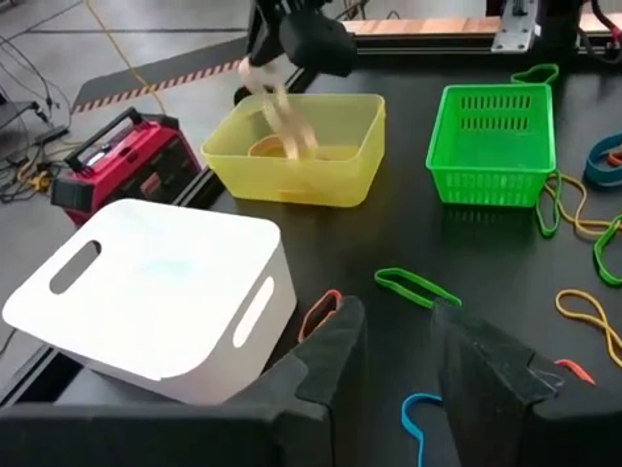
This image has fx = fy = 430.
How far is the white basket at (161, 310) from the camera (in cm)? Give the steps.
Real span ≈ 21.0 cm
Opposite edges: (59, 249), (281, 333)
Span in the image = √((281 − 59)² + (333 − 249)²) = 237 px
Distance from the camera = focal length × real span / span in the image = 430 × 21.0 / 237 = 38.1 cm
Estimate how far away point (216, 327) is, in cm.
28.1
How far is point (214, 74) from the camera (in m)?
2.792
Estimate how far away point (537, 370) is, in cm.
6.8
